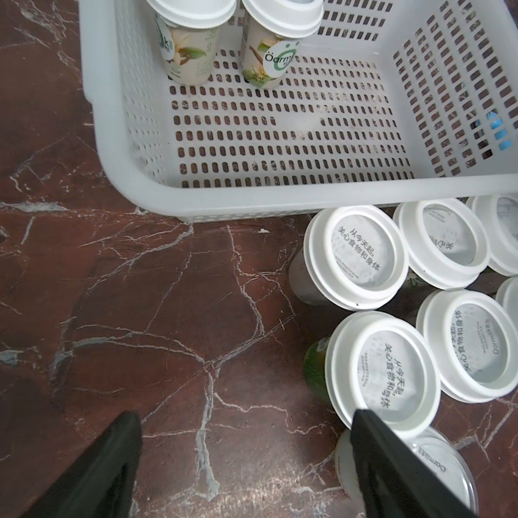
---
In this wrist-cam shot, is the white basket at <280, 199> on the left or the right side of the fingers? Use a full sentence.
Compared with the jaws, the white basket at <280, 199> is off to the right.
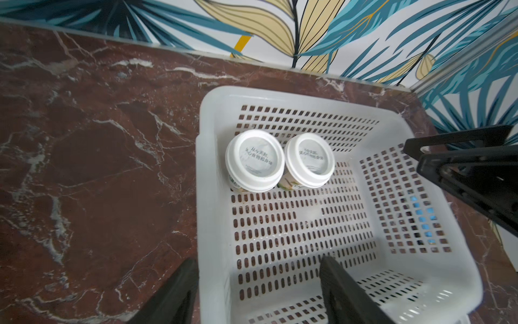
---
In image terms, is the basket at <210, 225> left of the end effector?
Yep.
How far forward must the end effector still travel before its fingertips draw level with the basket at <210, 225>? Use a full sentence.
Moving straight along its axis, the tool tip reaches the level of the basket at <210, 225> after 47 mm.
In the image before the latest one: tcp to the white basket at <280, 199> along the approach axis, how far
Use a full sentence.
Looking down the gripper's axis, the fingertips are behind the white basket at <280, 199> by 89 mm.
